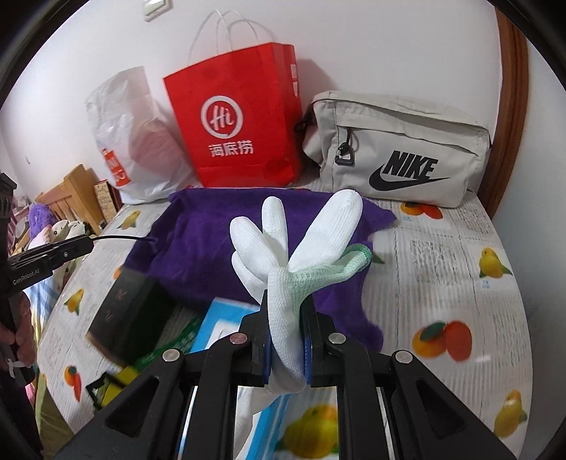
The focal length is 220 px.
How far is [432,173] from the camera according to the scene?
28.7 centimetres

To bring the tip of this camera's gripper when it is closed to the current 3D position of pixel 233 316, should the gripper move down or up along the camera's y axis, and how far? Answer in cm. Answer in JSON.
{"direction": "down", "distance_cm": 3.2}

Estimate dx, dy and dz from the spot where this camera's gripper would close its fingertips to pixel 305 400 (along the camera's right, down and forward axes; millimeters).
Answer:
(16, 120, 43)

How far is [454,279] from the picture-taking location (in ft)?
0.76

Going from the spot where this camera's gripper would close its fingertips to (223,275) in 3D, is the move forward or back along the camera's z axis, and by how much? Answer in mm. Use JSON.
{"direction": "forward", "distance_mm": 155}

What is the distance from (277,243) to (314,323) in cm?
5.7

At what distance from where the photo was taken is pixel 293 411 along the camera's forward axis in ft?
0.54

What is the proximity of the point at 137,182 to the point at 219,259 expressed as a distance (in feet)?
0.97

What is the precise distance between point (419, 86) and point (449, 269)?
36.2 centimetres

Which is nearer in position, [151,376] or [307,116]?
[151,376]

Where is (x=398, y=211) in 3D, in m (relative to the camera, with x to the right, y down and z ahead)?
(0.191, -0.049, 0.340)

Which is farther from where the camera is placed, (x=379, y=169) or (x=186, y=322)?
(x=379, y=169)

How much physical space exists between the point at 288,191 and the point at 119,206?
81.8 cm

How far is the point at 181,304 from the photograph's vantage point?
0.27 meters

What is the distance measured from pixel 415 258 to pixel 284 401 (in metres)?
0.24

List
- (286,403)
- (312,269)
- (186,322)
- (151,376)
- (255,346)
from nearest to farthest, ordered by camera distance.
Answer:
(151,376) → (255,346) → (312,269) → (286,403) → (186,322)

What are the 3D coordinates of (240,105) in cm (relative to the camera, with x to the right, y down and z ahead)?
(-7.8, -22.6, 30.8)

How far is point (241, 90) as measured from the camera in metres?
0.29

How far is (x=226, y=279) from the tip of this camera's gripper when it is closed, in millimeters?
172

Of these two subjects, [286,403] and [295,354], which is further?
[286,403]

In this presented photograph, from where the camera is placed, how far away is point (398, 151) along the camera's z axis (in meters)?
0.29

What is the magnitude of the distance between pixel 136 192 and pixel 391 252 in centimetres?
53.6

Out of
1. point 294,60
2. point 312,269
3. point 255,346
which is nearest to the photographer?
point 255,346

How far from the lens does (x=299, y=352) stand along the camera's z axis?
83 mm

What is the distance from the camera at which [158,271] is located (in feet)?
0.99

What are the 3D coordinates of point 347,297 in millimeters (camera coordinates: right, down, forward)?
(60, 58, 209)

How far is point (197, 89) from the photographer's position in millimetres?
295
